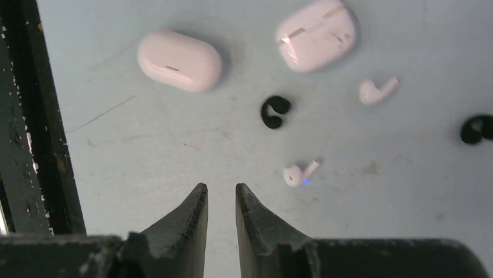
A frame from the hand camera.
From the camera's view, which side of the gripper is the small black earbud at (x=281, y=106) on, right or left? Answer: right
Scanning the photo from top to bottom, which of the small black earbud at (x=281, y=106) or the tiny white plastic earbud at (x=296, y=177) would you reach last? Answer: the tiny white plastic earbud
